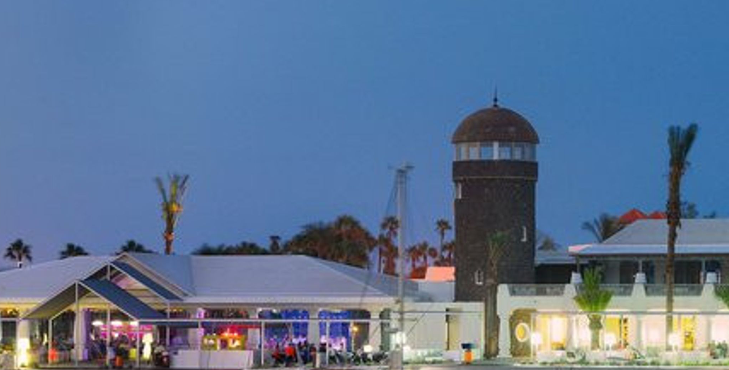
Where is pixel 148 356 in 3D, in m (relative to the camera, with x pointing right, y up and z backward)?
(-8.64, -6.87, -70.28)

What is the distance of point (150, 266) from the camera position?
7261 centimetres

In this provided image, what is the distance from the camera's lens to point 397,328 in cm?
7018

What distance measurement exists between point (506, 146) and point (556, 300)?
302 inches

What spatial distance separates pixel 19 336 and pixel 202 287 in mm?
8219

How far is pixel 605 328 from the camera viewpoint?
7017 cm

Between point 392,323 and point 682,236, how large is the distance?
13.8m

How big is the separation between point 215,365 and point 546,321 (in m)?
14.0

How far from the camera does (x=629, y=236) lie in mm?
76090

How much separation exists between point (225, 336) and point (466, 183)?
40.4 feet

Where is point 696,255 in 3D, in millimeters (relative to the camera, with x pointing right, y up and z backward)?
(13951, -2944, -72687)

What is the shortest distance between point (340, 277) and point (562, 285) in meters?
9.44

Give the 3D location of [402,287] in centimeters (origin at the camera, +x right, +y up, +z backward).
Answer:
(136, -364, -6220)

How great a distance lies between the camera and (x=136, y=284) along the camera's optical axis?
234 feet

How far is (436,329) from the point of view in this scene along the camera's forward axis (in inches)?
2909

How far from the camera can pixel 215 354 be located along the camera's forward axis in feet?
221

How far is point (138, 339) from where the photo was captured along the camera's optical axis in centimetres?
7196

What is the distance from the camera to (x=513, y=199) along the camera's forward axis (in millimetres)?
75169
